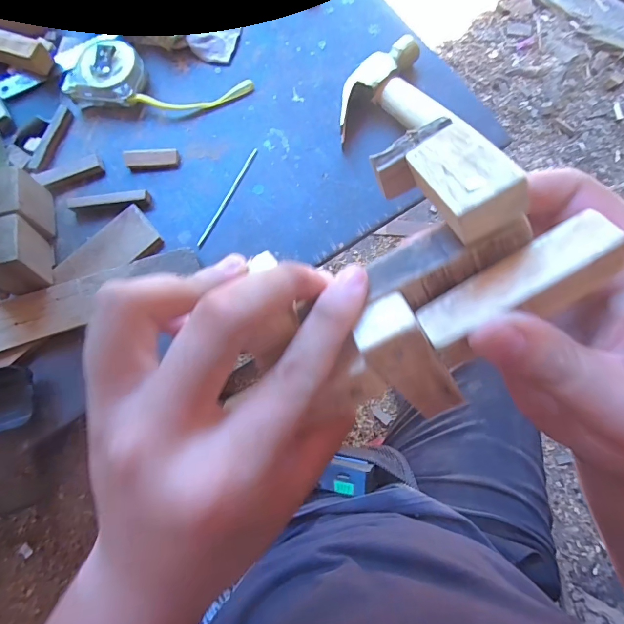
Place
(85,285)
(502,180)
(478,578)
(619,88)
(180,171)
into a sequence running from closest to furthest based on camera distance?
1. (502,180)
2. (478,578)
3. (85,285)
4. (180,171)
5. (619,88)

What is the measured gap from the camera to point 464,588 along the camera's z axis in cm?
26.9

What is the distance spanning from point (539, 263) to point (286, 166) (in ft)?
0.985

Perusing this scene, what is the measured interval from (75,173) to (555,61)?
148.9 centimetres

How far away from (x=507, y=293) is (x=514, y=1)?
5.580 ft

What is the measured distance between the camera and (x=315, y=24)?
0.415 m

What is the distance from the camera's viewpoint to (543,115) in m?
1.226

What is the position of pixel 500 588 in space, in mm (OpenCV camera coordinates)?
(134, 197, 274)

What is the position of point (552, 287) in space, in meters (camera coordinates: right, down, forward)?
(0.078, -0.008, 0.124)

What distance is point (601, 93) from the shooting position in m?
1.245

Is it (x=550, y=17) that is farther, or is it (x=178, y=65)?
(x=550, y=17)

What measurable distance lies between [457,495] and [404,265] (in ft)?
1.327

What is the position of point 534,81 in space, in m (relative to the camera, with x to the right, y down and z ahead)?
(0.718, -0.743, 1.246)

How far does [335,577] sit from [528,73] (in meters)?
1.530

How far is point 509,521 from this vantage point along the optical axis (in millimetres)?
431

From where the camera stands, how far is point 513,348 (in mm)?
128

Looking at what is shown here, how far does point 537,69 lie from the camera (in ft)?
4.100

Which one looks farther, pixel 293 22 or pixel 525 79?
pixel 525 79

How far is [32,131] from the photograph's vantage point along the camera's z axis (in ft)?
1.293

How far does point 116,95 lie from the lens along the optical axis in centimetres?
38.9

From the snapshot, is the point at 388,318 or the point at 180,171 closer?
the point at 388,318

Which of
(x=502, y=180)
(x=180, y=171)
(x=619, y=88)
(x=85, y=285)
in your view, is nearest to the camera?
(x=502, y=180)

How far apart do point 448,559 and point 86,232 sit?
0.431 meters
